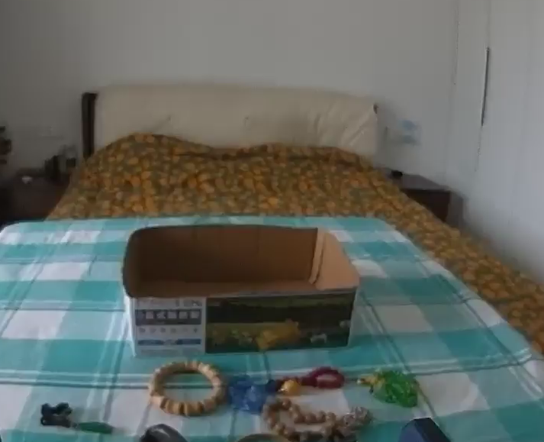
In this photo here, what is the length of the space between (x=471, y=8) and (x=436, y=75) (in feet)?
1.828

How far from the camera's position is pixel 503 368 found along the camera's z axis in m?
0.557

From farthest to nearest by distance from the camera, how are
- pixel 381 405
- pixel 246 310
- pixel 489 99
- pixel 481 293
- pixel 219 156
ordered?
pixel 489 99 → pixel 219 156 → pixel 481 293 → pixel 246 310 → pixel 381 405

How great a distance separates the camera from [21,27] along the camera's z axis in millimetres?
2348

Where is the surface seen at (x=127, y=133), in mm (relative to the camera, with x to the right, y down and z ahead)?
(-792, -505, 2522)

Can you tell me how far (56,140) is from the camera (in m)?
2.598

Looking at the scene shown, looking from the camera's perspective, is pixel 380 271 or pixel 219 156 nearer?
pixel 380 271

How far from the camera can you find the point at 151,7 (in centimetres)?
249.5

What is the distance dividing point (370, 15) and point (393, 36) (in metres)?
0.202

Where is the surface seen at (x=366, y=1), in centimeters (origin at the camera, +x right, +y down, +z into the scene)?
(63.9, -140.3, 275.5)

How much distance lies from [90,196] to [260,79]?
4.118ft

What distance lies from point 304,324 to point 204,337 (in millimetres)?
120

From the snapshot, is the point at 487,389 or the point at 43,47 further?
the point at 43,47

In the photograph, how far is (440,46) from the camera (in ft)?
9.679

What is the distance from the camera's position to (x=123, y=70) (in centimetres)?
257.5

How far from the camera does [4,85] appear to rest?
242.4cm

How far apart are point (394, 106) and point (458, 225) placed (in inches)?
35.27

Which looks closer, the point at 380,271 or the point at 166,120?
the point at 380,271

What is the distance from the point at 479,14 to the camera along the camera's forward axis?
267.4 centimetres

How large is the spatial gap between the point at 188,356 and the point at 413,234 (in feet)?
4.995

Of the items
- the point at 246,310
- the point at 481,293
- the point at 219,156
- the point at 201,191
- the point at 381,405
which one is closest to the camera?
the point at 381,405

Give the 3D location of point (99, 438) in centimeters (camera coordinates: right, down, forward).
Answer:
(-16.0, 20.4, 39.0)

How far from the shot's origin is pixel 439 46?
116.22 inches
